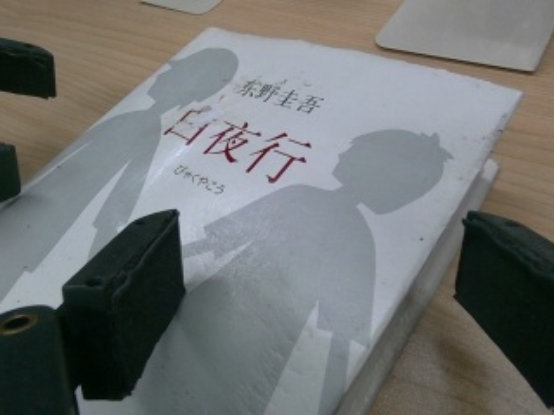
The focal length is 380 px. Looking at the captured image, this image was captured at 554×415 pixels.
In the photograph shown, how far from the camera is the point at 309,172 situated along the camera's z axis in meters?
0.114

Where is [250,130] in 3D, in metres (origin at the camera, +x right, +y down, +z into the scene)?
(-0.009, -0.027, 0.133)

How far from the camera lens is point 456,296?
93mm

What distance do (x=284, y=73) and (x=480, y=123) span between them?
73 mm

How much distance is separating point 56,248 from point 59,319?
2.02 inches

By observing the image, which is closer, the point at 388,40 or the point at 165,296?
the point at 165,296

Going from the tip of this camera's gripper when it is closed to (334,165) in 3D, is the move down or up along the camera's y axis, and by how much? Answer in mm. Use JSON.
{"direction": "up", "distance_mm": 19}

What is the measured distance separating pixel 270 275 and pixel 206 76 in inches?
3.93

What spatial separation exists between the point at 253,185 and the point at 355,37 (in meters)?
0.150

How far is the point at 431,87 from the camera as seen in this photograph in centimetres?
12.1

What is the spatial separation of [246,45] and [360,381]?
0.456ft

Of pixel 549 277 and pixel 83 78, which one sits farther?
pixel 83 78

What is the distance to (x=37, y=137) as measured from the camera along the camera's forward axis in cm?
24.4

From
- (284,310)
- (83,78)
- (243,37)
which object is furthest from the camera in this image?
(83,78)

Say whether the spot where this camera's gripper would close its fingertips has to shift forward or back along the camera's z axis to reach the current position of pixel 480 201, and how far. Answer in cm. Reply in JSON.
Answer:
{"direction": "forward", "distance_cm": 2.6}

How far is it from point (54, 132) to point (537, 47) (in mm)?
277

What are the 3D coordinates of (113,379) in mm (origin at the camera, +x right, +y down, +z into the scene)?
(-27, 28, 62)

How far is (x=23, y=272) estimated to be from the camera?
0.102 metres

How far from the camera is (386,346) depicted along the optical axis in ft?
0.386

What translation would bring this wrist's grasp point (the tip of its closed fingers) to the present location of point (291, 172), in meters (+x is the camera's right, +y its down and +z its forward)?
(-0.007, -0.017, 0.004)

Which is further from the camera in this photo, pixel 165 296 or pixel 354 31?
pixel 354 31

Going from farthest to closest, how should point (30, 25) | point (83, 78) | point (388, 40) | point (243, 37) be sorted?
point (30, 25) → point (83, 78) → point (388, 40) → point (243, 37)

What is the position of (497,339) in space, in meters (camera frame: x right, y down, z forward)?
(0.047, 0.028, 0.078)

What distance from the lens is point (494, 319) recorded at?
7.9 centimetres

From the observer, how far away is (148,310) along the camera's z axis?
0.070 meters

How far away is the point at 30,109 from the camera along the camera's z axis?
267mm

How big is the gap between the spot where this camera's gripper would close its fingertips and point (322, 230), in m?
0.010
